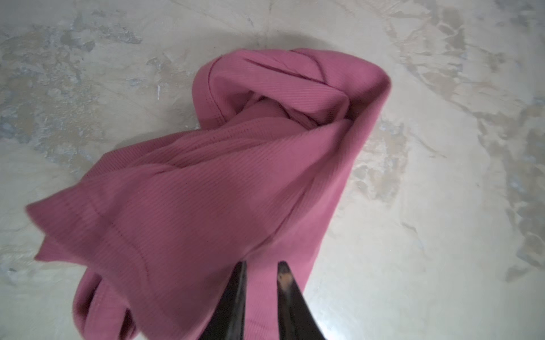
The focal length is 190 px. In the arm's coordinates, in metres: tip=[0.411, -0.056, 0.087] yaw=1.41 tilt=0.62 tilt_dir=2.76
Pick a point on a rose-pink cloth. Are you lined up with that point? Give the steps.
Rose-pink cloth: pixel (120, 216)
Where the gripper would land if it went straight down: (257, 267)
Error right in the picture ~ -0.068 m
Error up in the picture ~ 0.027 m
Picture right, in the arm's axes = (cos(yaw), sin(yaw)) = (cos(1.41), sin(1.41)) = (0.160, 0.987)
Picture up, in the arm's axes = (-sin(yaw), cos(yaw)) = (-0.987, 0.160)
Move = error right * picture right + error up * picture up = -0.068 * (0.160, 0.987) + 0.027 * (-0.987, 0.160) = (-0.038, -0.063) m
Goal = tip + move = (0.411, -0.056) + (-0.038, -0.063) = (0.373, -0.119) m
Length of the move = sqrt((-0.038)**2 + (-0.063)**2) = 0.074 m
Lined up (within 0.02 m)? 0.074 >= 0.02, so no
